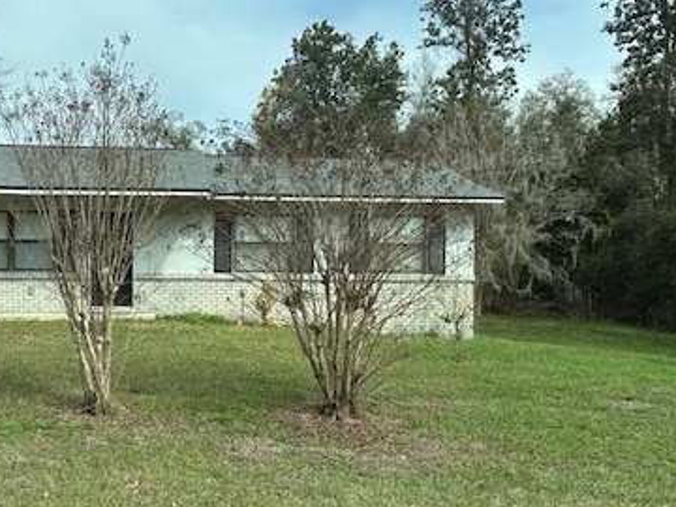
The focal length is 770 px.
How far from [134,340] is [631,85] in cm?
2629

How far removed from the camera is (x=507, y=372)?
35.5ft

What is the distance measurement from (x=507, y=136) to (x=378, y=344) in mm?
19445

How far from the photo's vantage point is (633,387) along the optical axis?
10400mm

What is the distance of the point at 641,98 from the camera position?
31.1 meters

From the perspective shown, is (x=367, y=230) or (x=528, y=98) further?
(x=528, y=98)

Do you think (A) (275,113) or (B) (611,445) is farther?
(A) (275,113)

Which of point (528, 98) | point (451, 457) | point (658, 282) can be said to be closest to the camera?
point (451, 457)

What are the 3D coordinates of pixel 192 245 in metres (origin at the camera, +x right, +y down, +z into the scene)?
(-2.96, -0.17, 15.50)

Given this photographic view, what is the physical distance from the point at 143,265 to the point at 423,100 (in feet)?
66.4

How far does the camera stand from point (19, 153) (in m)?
6.92

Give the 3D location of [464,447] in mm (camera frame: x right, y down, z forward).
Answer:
(1013, 1574, 6321)

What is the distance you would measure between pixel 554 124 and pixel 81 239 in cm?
2652

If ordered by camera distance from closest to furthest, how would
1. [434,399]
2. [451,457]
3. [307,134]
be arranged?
[451,457] < [307,134] < [434,399]

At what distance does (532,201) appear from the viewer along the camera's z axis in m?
24.7

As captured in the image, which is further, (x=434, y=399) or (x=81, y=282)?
(x=434, y=399)

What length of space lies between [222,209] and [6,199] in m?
4.17

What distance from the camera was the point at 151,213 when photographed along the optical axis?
724 centimetres

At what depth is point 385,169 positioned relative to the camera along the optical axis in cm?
672

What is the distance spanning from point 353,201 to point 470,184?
1019 centimetres

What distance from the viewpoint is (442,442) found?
6.47 metres

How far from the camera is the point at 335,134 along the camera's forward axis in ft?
22.4

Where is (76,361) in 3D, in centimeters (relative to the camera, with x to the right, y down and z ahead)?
(-337, 139, 958)
